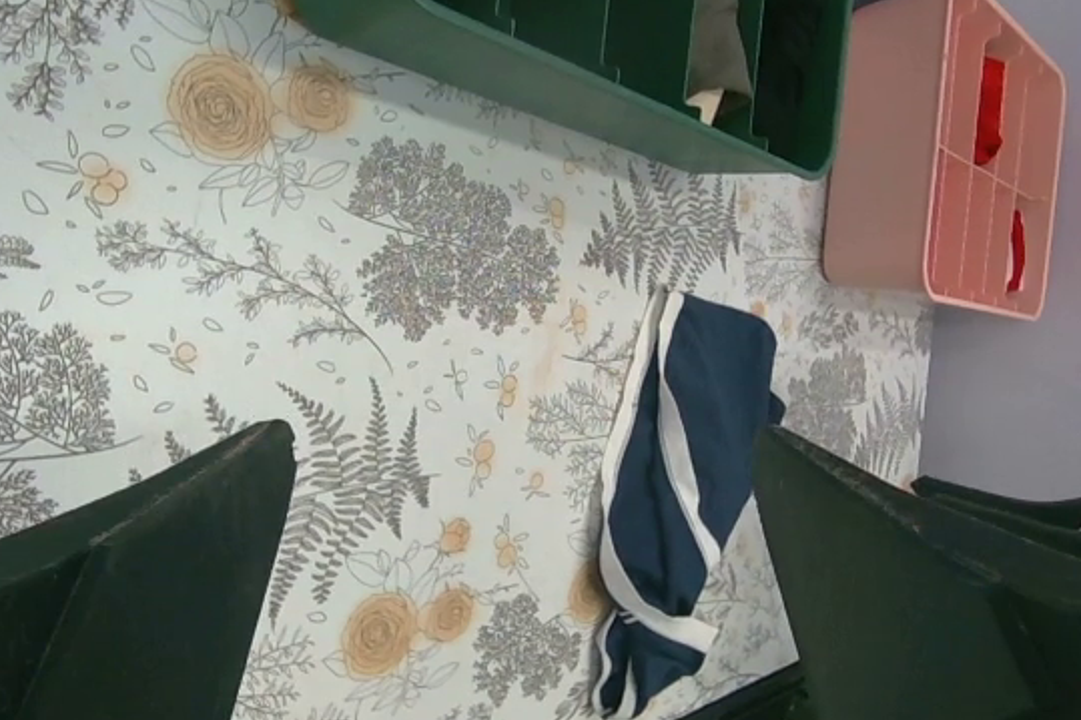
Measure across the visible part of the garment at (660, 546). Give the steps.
True span: about 26.4 cm
Opposite edges: (612, 716), (728, 309)
Span in pixels = sqrt((728 - 612)^2 + (716 - 309)^2) = 423 px
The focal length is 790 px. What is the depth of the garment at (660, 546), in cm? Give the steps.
Depth = focal length * true span / span in pixels = 790 * 26.4 / 423 = 49.3 cm
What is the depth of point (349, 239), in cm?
33.4
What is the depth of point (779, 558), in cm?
13.3
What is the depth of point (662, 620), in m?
0.457
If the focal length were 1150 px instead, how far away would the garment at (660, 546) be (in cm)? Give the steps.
Depth = focal length * true span / span in pixels = 1150 * 26.4 / 423 = 71.8 cm
